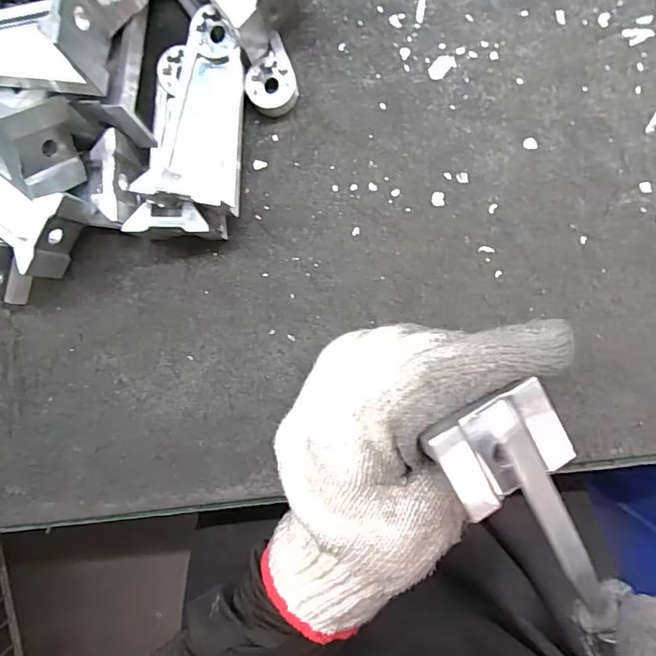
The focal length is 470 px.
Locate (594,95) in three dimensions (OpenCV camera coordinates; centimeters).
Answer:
(12.7, -11.0, 24.2)

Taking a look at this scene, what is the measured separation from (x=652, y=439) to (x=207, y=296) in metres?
0.241

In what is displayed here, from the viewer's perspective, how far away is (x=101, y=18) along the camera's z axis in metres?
0.209

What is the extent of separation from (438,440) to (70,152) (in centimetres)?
22.7

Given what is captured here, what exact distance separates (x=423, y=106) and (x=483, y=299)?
10.1cm

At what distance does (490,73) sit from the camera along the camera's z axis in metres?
0.245

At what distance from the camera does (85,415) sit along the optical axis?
10.48 inches

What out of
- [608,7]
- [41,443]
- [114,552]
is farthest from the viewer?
[114,552]

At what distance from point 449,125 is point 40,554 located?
1.096 metres

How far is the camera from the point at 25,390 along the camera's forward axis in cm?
26.8

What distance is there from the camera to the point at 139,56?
23.1 cm

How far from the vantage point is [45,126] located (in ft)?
0.730

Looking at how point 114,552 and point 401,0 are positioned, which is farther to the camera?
point 114,552

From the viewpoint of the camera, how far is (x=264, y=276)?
25.7cm

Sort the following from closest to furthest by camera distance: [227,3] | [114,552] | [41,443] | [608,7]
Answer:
1. [227,3]
2. [608,7]
3. [41,443]
4. [114,552]

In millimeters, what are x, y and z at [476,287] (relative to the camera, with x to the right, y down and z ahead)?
(76, -20, 249)

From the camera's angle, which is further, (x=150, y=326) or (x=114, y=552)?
(x=114, y=552)

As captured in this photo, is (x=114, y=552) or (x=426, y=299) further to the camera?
(x=114, y=552)

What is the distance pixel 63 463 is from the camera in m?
0.269

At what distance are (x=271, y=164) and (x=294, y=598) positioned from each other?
212mm

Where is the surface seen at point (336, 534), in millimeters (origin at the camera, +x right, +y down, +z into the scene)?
(3, 80, 180)

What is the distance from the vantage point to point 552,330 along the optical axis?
0.181m

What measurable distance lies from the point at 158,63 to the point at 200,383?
0.168m
